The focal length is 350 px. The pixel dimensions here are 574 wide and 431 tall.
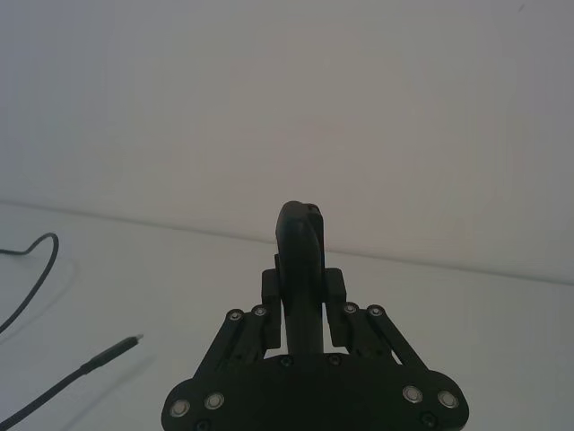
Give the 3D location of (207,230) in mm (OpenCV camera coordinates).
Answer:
(-131, 24, 571)

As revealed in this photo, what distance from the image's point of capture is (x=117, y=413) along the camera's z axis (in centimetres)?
28.7

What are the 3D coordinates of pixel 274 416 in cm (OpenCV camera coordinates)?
(-0.4, 5.5, 9.5)

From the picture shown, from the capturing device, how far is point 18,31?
20.41 inches

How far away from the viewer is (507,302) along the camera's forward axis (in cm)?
40.8

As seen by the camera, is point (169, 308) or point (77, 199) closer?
point (169, 308)

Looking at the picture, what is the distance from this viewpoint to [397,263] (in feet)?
1.575

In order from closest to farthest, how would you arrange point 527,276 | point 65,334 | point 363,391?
point 363,391 → point 65,334 → point 527,276

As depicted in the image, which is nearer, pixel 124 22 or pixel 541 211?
pixel 541 211

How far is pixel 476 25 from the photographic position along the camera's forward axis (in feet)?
1.154

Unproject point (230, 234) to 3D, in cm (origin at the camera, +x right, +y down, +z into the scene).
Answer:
(-9.2, 3.1, 56.1)

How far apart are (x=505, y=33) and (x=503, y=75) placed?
0.131 ft

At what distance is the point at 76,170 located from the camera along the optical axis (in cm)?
60.3

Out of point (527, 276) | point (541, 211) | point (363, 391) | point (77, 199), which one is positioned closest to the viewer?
point (363, 391)

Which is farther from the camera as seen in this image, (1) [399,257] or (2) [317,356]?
(1) [399,257]

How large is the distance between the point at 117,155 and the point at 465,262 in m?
0.545

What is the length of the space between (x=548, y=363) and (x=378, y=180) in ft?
0.848

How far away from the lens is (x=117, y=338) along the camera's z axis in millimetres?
358

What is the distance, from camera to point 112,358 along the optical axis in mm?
336

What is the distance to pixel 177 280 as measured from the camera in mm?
447

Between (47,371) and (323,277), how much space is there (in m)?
0.311

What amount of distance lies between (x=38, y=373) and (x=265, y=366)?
321mm

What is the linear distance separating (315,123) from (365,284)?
0.212 metres
